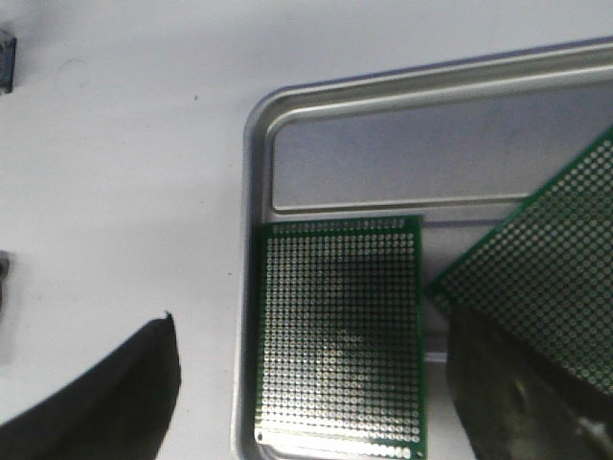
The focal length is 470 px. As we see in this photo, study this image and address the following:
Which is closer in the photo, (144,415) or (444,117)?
(144,415)

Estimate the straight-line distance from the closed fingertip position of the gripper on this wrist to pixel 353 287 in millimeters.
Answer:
58

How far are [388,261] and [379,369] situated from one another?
0.123 feet

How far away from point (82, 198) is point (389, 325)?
0.154 meters

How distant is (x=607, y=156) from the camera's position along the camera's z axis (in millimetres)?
152

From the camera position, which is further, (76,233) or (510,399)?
(76,233)

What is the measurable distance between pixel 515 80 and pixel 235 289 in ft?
0.424

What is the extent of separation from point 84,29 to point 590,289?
0.825 feet

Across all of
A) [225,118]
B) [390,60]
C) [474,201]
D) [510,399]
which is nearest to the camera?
[510,399]

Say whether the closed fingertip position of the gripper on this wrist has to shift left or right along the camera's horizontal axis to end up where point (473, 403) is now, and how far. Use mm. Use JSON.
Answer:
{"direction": "right", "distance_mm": 33}

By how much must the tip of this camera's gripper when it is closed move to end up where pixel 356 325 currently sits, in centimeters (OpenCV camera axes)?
(1.6, 0.6, 5.2)

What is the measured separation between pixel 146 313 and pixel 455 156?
0.140 m

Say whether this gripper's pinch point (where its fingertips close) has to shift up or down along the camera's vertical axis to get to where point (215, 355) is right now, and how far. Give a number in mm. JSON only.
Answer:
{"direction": "down", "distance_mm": 22}

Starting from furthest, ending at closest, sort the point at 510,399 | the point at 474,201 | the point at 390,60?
the point at 390,60, the point at 474,201, the point at 510,399

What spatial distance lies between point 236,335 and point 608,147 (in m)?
0.145

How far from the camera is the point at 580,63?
157 mm

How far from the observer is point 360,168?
0.179m

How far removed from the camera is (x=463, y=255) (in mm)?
161

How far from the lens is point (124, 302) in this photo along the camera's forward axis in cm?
20.6

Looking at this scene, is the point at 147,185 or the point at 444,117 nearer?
the point at 444,117

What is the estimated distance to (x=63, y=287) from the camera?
0.219 metres

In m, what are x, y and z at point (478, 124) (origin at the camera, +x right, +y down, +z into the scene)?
(0.062, -0.033, 0.167)

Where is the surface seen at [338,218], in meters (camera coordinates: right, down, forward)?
(0.013, 0.000, 0.178)

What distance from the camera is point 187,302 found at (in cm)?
19.6

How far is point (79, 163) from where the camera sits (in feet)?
0.750

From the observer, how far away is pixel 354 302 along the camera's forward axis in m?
0.171

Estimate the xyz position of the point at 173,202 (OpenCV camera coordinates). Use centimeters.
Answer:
(-5.7, -0.7, 20.7)
